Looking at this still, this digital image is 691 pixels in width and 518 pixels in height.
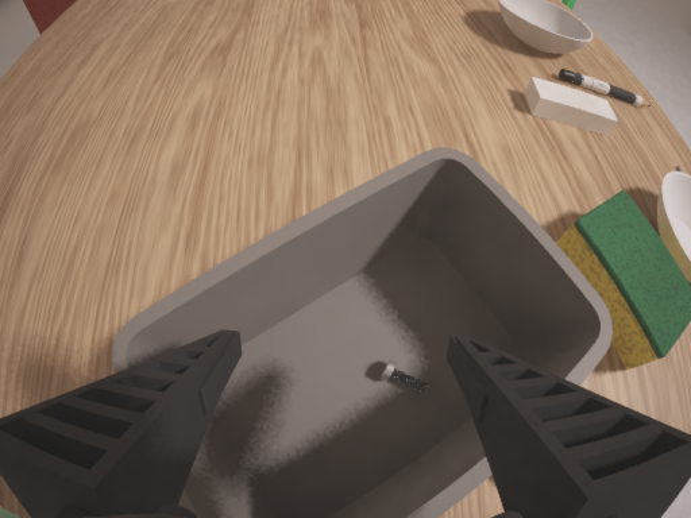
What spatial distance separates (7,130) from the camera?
32.1cm

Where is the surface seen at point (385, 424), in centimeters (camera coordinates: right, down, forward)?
(2.1, 8.8, 17.2)

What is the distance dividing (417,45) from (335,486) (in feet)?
1.349

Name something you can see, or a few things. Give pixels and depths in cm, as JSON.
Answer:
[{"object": "bolt", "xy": [404, 377], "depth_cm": 17.7}, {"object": "block", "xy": [570, 107], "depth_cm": 26.6}, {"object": "sponge", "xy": [630, 278], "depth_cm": 16.9}, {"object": "bowl", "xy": [548, 20], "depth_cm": 36.7}, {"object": "bin", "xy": [362, 314], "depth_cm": 20.0}, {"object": "marker", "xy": [602, 88], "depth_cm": 30.8}]

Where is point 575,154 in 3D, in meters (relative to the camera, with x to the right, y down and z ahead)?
(0.211, -0.096, 0.266)

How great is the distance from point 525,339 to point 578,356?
6.1 cm

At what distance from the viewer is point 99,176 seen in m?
0.261

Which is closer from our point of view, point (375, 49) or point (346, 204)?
point (346, 204)

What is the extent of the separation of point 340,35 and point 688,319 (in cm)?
42.6

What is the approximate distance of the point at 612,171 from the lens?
258 millimetres

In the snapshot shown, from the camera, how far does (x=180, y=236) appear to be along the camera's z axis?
0.229 m

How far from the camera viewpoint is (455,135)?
0.270 m

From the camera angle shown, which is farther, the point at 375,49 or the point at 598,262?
the point at 375,49

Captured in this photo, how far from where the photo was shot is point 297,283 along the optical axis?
0.172 m

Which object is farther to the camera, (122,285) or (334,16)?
(334,16)

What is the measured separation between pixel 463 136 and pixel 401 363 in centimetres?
19.2

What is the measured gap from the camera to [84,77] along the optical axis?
0.353 m

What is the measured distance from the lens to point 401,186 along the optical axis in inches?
6.16
